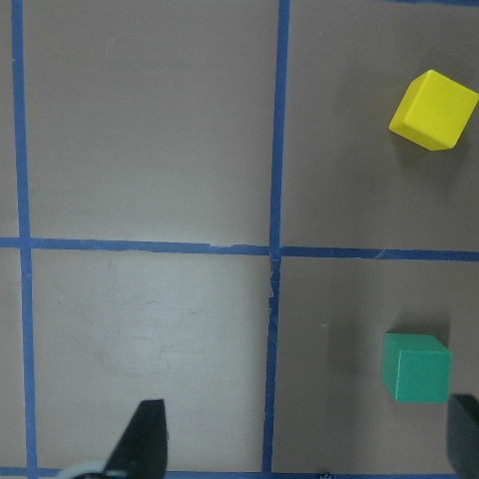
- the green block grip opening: 66 mm
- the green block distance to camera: 420 mm
